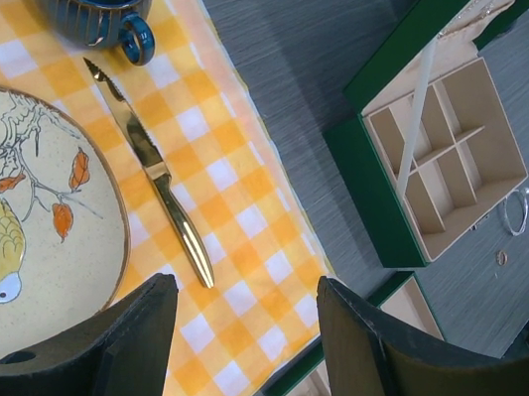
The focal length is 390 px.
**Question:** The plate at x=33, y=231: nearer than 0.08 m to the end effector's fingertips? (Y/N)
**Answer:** N

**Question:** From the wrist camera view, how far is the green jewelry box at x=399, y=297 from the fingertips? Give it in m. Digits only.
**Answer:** 0.350

